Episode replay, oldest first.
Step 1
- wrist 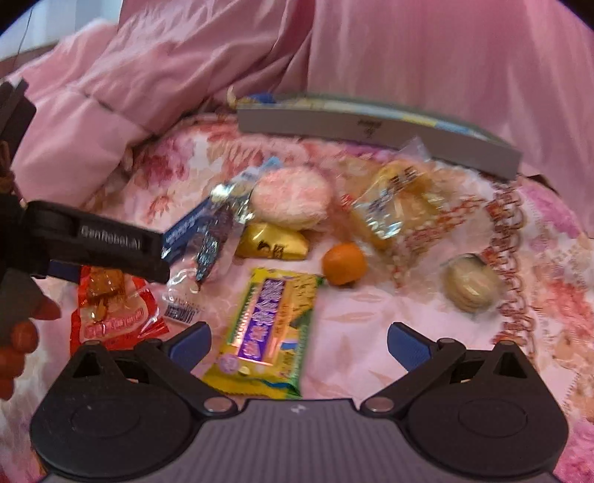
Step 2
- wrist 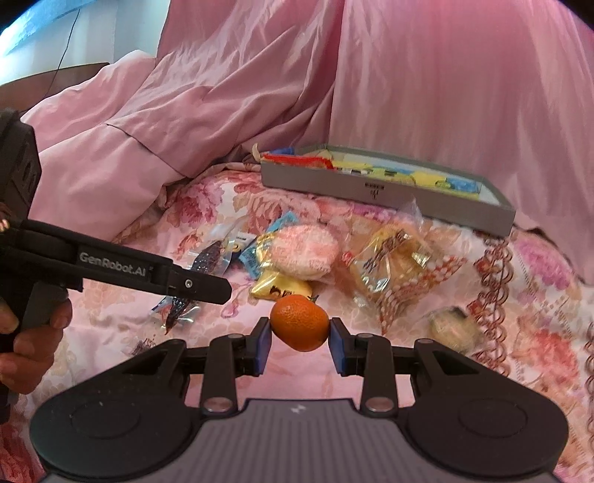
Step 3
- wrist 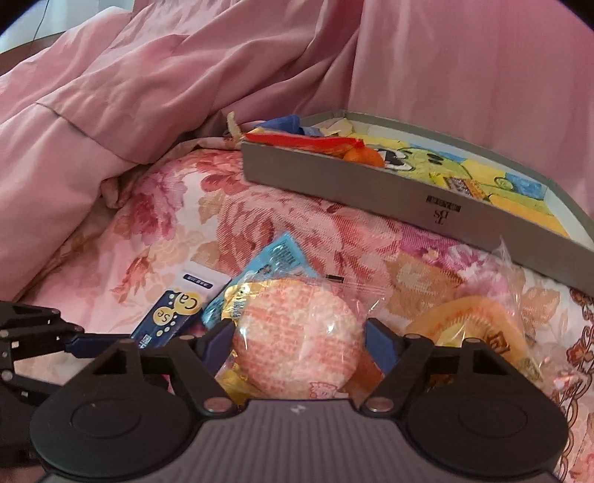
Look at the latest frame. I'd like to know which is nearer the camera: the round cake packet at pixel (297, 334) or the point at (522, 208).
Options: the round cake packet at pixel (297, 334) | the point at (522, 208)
the round cake packet at pixel (297, 334)
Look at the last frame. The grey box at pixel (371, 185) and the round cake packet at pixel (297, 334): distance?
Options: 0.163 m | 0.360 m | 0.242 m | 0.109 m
0.109 m
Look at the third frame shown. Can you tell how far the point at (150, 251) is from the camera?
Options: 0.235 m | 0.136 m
0.235 m
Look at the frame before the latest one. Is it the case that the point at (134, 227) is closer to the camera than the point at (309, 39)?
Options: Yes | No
Yes
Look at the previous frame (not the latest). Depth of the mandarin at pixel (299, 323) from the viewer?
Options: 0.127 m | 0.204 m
0.127 m
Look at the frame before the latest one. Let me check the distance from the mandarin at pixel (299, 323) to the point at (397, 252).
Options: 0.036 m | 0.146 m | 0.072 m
0.146 m
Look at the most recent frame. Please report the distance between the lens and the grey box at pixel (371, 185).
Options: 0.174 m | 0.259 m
0.174 m
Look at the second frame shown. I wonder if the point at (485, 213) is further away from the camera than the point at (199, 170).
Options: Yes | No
No
